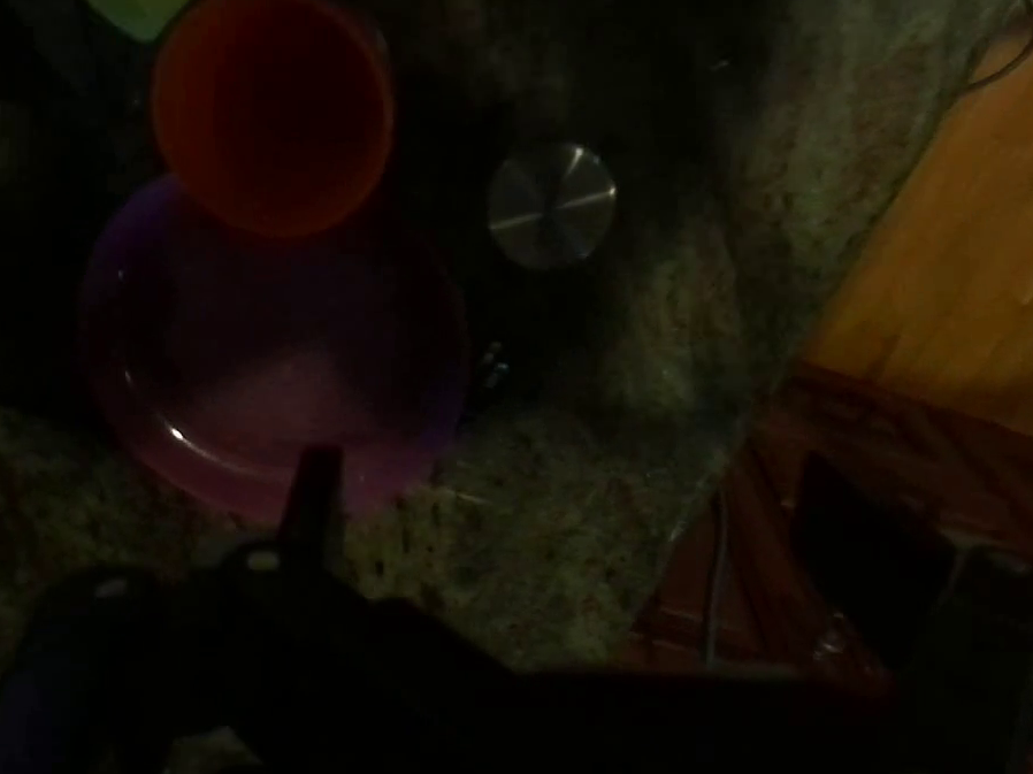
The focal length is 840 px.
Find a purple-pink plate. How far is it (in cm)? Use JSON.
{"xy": [270, 349], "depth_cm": 42.5}
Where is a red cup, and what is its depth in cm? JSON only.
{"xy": [270, 78], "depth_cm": 29.4}
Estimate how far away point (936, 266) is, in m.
1.327
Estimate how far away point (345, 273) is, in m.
0.400
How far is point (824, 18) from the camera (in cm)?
33.3
